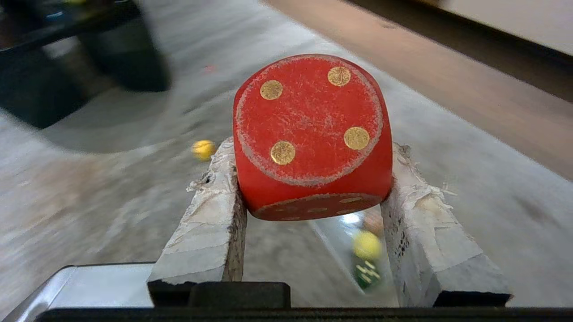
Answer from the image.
Does the camera see the spot at pixel 252,271 from a shorter distance than the spot at pixel 523,132? Answer yes or no.
yes
What's the depth of the spot at pixel 35,275 in this frame? Use a full sentence.
The scene depth at the spot at pixel 35,275 is 764 millimetres.
Of the spot at pixel 50,207 and the spot at pixel 326,44, which one is farther from the camera? Use a full sentence.
Between the spot at pixel 326,44 and the spot at pixel 50,207, the object deeper in the scene is the spot at pixel 326,44.
Camera distance of the spot at pixel 54,62? Use a full sentence.
The camera sees the spot at pixel 54,62 at a depth of 1044 millimetres.
What's the depth of the spot at pixel 186,127 in this frame? Use a full sentence.
The z-distance from the camera to the spot at pixel 186,127 is 1037 millimetres.
Q: distance between the spot at pixel 50,207 and the spot at pixel 54,62? Use a full sentence.
The actual distance between the spot at pixel 50,207 and the spot at pixel 54,62 is close to 540 millimetres.
